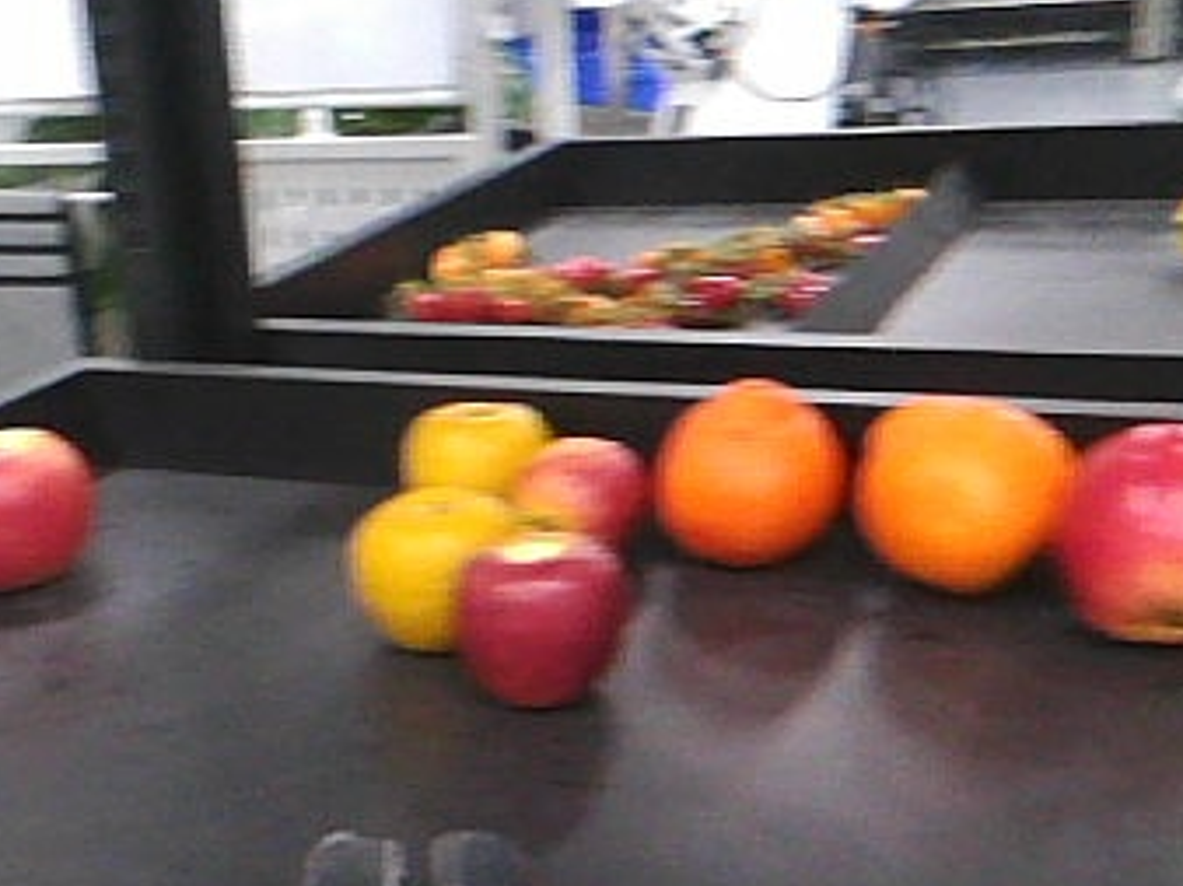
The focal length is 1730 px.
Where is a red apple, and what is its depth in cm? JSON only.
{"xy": [1177, 534], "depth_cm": 74.4}
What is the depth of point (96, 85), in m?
1.140
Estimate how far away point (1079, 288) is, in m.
1.353
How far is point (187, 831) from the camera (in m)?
0.710
